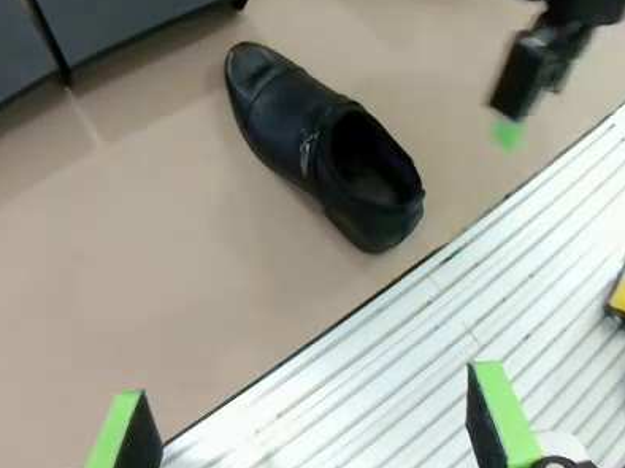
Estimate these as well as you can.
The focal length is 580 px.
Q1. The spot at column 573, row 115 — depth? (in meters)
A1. 0.700

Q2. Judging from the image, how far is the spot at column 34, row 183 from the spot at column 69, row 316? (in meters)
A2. 0.143

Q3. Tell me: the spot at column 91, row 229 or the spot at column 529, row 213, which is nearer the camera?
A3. spot at column 91, row 229

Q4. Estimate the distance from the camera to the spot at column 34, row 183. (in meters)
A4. 0.535

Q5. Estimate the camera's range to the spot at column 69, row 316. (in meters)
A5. 0.503

